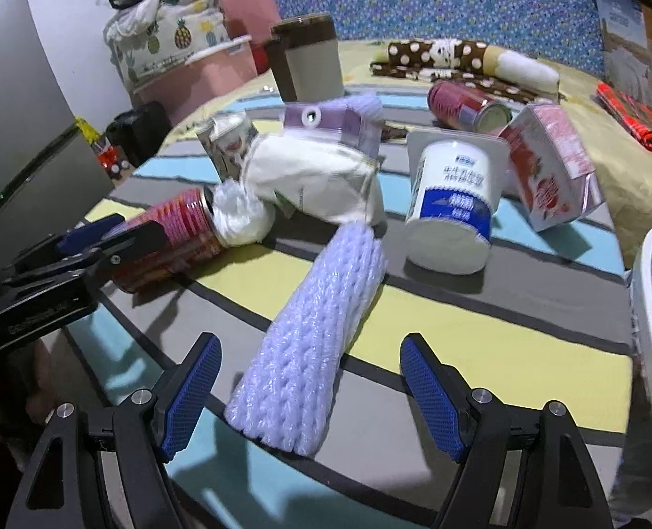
**Question:** Can you tell how far point (127,128) is from the camera (cm)?
**Answer:** 84.5 cm

**Question:** Judging from the image, how far is point (262,368) from point (204,225) (cm)?
**Answer:** 9.8 cm

**Question:** Which is more close to camera, point (114,80) or point (204,225)?
**Answer:** point (204,225)

**Question:** checking depth order, point (262,368) or point (242,103) nearer the camera?
**Answer:** point (262,368)

**Question:** is the camera less than 22 cm away from point (504,379)
Yes or no?
**Answer:** yes

**Question:** How far is point (335,299) from me, looking through this camera (cm)?
**Answer:** 12.4 cm

